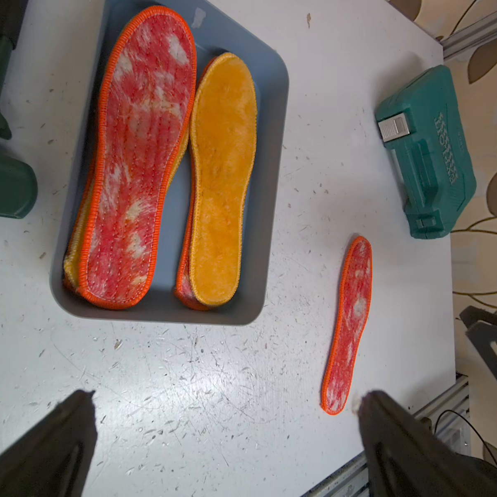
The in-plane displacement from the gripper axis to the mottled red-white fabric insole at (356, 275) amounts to 0.19 m to the right and 0.14 m down.
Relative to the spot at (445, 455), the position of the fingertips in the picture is higher.
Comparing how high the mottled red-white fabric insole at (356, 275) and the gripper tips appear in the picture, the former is higher.
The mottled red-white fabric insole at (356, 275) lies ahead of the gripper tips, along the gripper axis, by 0.29 m.
